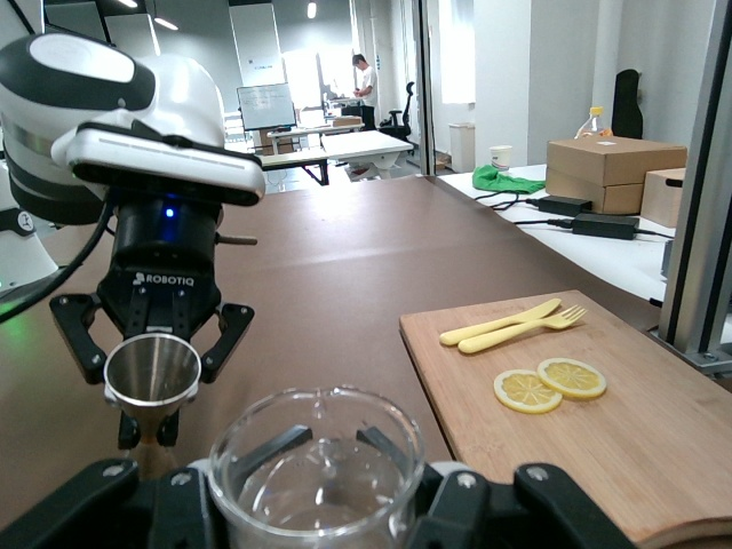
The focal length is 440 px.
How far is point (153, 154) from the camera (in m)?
0.256
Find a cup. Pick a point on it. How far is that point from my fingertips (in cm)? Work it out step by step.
Where the fingertips would meet: at (339, 437), depth ≈ 16.4 cm
Cup: at (318, 468), depth ≈ 13.2 cm
Forward = object depth - fingertip depth = 13.2 - 16.4 = -3.2 cm
Right of the fingertips ≈ -0.4 cm
Down from the fingertips ≈ -0.2 cm
Distance = √(forward² + right² + down²) = √((-3.2)² + (-0.4)² + (-0.2)²) = 3.2 cm
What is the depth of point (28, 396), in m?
0.494
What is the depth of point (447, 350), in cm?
46.9
